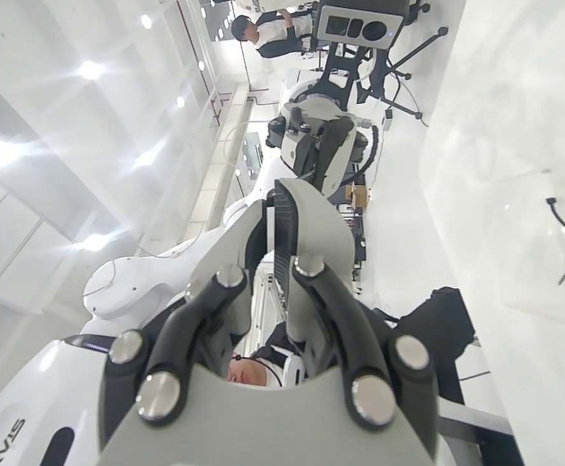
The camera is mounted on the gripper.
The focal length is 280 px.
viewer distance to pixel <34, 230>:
11.4 ft
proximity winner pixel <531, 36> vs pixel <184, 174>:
pixel <531, 36>
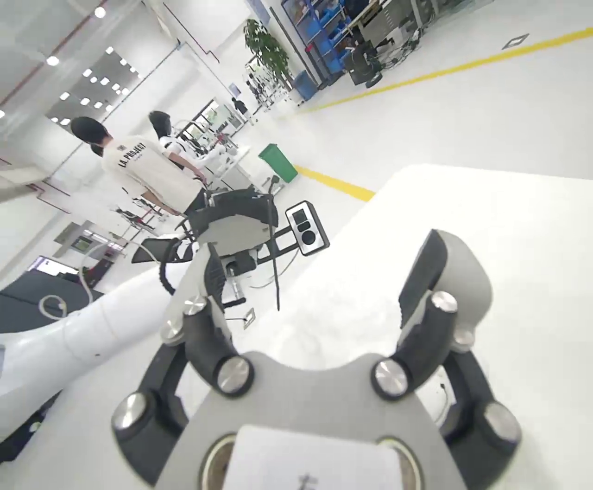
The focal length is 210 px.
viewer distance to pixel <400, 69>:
9.0 ft
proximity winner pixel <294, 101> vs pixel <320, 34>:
pixel <320, 34>
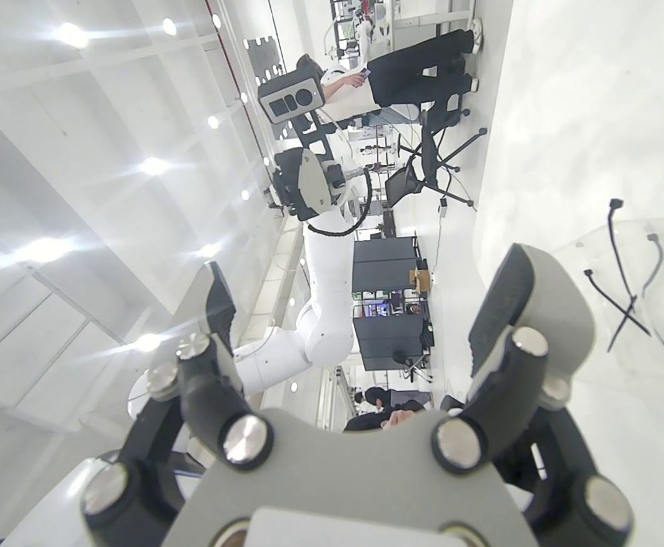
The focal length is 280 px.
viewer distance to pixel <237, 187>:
17.6 ft
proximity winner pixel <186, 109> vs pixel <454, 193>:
pixel <454, 193>
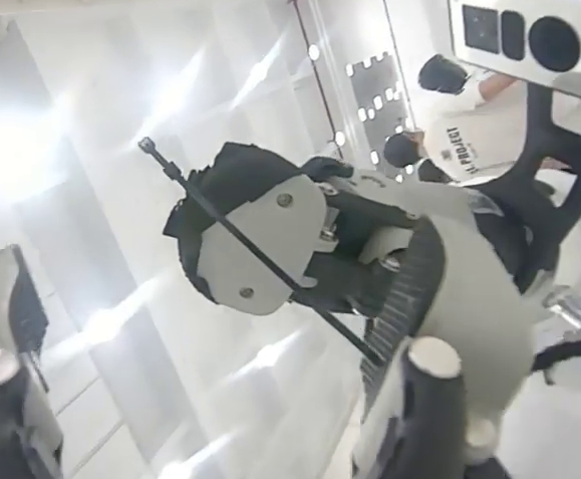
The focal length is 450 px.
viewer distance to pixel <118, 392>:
15.1 ft
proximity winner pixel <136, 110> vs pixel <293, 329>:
pixel <136, 110>
